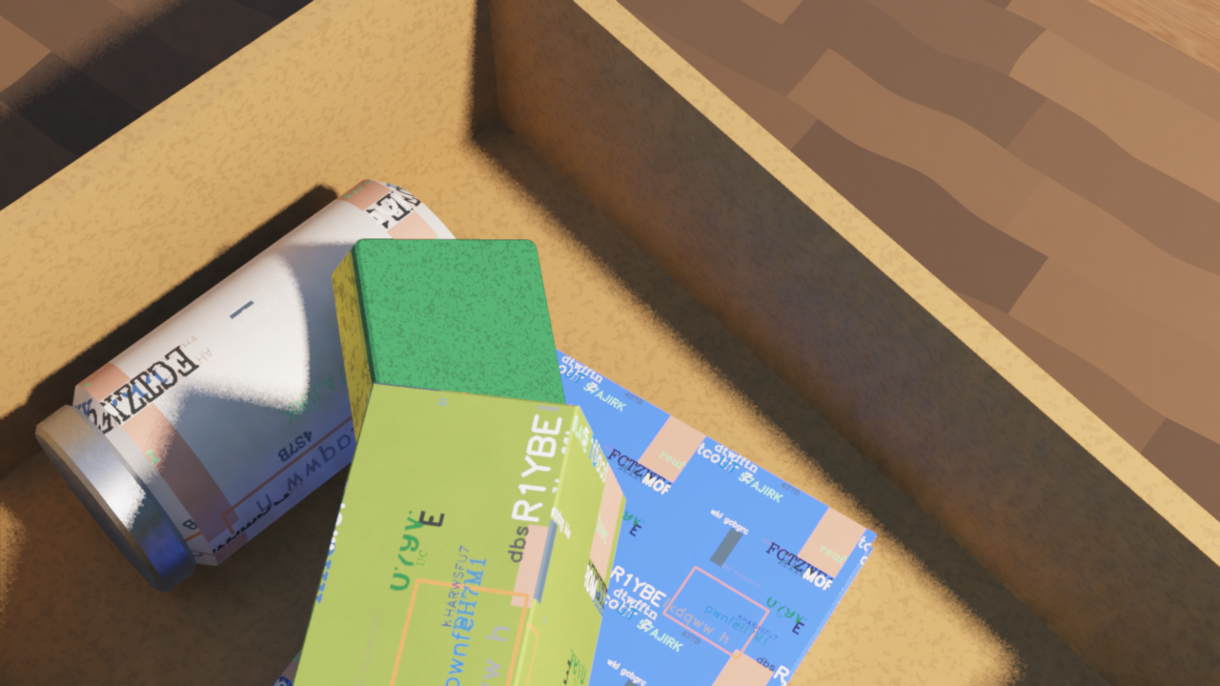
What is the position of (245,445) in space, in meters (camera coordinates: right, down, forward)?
(-0.118, 0.033, 0.621)

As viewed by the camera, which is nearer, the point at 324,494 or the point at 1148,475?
the point at 1148,475

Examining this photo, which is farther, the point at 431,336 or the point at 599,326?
the point at 599,326

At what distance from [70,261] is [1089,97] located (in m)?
0.403

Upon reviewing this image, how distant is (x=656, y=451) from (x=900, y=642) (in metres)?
0.107

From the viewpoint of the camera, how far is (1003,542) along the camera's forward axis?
644mm

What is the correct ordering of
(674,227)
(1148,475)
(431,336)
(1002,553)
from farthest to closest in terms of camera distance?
(674,227), (1002,553), (431,336), (1148,475)

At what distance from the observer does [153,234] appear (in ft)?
2.139

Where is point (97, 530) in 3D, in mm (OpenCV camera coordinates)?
(-181, 66, 678)

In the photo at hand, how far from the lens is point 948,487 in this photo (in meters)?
0.650

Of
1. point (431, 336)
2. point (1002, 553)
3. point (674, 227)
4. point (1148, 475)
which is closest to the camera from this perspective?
point (1148, 475)

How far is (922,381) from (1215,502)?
0.461 feet

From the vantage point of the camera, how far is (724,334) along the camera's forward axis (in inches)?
28.13

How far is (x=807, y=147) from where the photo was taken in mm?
759

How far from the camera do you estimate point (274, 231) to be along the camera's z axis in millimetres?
703

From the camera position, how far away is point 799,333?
0.668 m

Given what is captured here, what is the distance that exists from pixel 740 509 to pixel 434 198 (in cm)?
17.9

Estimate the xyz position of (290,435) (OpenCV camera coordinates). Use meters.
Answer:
(-0.105, 0.031, 0.628)

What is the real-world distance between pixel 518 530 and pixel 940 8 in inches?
15.16

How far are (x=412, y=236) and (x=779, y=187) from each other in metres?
0.127

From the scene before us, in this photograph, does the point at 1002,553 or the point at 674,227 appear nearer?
the point at 1002,553

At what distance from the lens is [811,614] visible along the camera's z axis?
64.7 centimetres

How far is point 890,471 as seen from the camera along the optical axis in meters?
0.680
